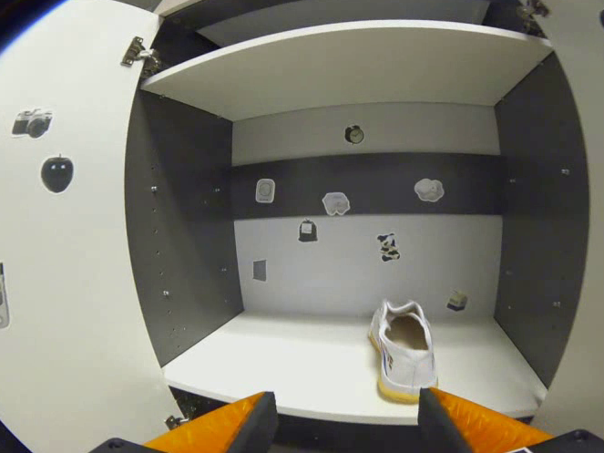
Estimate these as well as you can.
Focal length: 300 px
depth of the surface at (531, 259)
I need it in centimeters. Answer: 29.3 centimeters.
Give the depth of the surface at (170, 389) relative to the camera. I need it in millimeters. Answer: 312 millimeters.
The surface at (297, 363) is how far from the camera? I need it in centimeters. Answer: 34.1 centimeters.
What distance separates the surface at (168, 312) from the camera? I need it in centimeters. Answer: 36.5 centimeters.
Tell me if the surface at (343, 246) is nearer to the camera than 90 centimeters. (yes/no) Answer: Yes.
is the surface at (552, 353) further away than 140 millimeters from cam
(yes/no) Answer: Yes.
